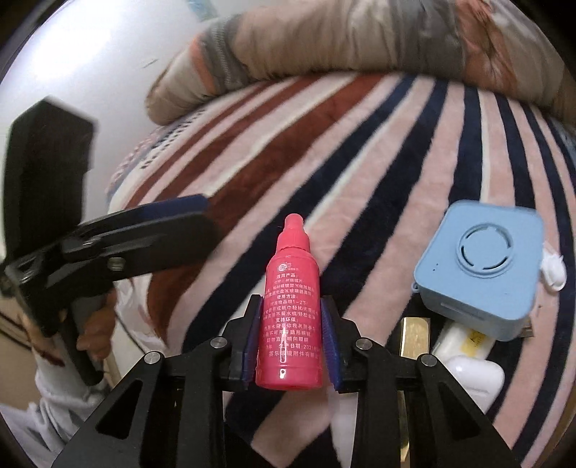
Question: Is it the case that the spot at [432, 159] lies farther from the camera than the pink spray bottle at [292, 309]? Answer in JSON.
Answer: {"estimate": true}

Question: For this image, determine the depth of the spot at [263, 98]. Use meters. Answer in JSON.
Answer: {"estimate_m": 0.445}

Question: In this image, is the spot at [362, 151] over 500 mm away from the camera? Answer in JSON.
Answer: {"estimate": false}

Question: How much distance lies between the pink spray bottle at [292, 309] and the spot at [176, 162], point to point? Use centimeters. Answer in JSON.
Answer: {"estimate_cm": 42.2}

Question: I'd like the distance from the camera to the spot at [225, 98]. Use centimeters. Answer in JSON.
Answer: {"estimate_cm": 58.3}

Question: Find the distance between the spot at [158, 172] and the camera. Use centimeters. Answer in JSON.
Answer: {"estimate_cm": 40.9}

